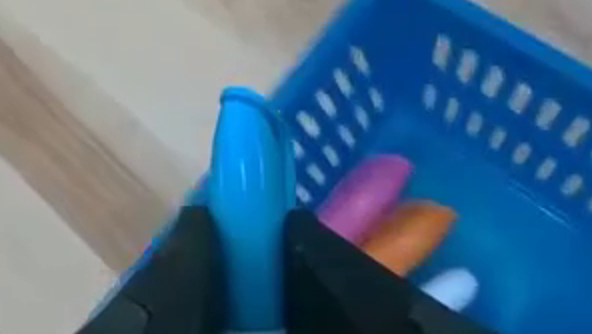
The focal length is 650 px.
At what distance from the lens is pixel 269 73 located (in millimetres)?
218

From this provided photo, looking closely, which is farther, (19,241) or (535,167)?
(19,241)

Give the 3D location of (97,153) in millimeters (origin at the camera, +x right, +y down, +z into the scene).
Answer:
(-70, -5, 222)

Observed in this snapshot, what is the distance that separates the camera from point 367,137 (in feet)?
0.654

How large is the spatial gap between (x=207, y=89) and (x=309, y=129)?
6.1cm

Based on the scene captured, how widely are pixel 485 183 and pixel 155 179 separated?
10.2 cm

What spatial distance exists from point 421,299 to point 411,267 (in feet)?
0.367

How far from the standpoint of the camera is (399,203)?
0.196 m

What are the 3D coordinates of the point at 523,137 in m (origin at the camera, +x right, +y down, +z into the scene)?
(0.056, -0.008, 0.175)

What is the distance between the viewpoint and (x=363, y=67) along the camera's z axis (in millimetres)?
173

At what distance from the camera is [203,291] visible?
76 millimetres

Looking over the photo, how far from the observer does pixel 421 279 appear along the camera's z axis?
0.193m

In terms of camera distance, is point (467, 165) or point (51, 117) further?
point (51, 117)

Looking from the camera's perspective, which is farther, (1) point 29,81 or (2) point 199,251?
(1) point 29,81

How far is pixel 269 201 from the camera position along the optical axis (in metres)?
0.101

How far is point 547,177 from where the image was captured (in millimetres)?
184

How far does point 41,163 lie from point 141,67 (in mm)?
50

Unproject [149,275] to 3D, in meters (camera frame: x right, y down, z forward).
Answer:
(-0.018, 0.013, 0.080)

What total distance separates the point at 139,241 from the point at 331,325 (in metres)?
0.143

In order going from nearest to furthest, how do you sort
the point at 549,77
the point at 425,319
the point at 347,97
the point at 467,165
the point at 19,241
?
the point at 425,319
the point at 549,77
the point at 347,97
the point at 467,165
the point at 19,241

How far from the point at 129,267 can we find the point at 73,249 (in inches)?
0.87

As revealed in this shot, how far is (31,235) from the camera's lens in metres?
0.219

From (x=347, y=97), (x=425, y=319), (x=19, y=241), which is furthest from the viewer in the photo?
(x=19, y=241)
